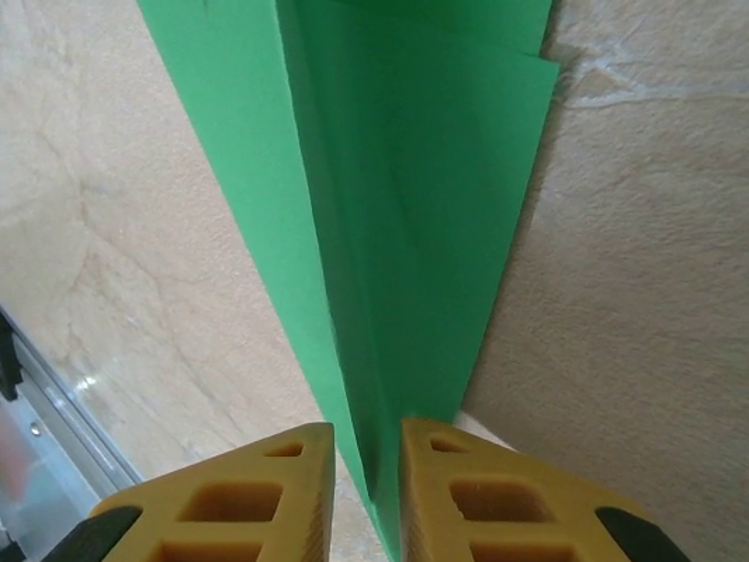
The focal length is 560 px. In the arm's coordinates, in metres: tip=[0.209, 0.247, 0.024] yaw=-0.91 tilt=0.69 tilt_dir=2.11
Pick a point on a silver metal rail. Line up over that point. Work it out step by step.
Silver metal rail: at (56, 396)
Where the gripper would land: (413, 407)
Gap right in the image ≈ -0.248 m
Gap up in the image ≈ -0.127 m
Image right, in the arm's axes = (cos(yaw), sin(yaw)) = (cos(-0.91), sin(-0.91)) = (0.614, -0.790)
Image up, in the arm's axes = (-sin(yaw), cos(yaw)) = (0.790, 0.614)
Move = gap right × image right + gap up × image up = -0.248 × (0.614, -0.790) + (-0.127) × (0.790, 0.614) = (-0.253, 0.118) m
Target = tip + move = (0.209, 0.247) + (-0.253, 0.118) = (-0.044, 0.365) m
Distance to move = √((-0.253)² + 0.118²) = 0.279 m
Lined up before moving (within 0.02 m)? 0.279 ≥ 0.02, so no
